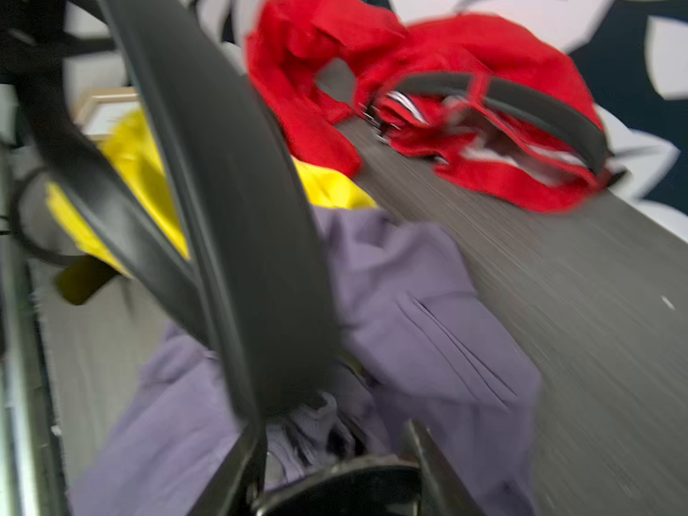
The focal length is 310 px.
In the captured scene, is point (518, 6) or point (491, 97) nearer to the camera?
point (491, 97)

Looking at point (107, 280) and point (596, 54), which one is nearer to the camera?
point (107, 280)

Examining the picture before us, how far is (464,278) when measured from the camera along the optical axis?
28.2cm

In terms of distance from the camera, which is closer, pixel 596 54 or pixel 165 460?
pixel 165 460

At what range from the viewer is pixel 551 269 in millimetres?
375

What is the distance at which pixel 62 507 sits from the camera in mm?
249

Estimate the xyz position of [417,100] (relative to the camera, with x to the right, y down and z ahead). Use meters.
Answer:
(0.089, -0.178, 0.374)

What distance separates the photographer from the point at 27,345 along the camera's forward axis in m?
0.319

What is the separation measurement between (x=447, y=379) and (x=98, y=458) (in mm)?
258

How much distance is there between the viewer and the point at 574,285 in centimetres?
36.3

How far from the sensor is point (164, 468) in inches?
8.04

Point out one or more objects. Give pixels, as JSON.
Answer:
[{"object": "belt", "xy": [225, 172]}]

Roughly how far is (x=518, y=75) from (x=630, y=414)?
37.3 cm

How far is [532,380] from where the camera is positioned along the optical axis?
0.244m

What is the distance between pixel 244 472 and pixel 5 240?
1.730ft

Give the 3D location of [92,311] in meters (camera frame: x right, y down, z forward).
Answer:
(-0.286, 0.057, 0.342)

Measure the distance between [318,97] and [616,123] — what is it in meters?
0.447

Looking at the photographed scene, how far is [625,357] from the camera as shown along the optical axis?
31.7cm
